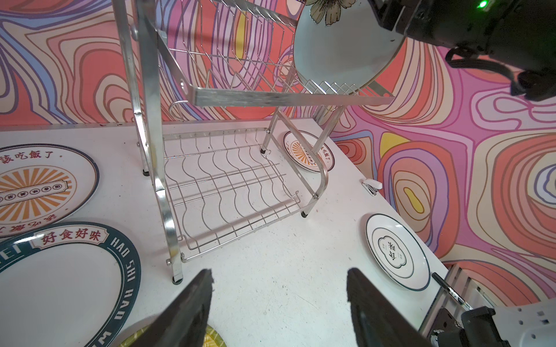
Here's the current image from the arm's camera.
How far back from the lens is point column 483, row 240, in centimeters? 56.5 cm
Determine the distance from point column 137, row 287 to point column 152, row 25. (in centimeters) 31.8 cm
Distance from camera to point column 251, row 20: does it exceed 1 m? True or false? false
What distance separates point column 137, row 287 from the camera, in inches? 11.2 in
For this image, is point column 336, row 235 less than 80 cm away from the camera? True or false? true
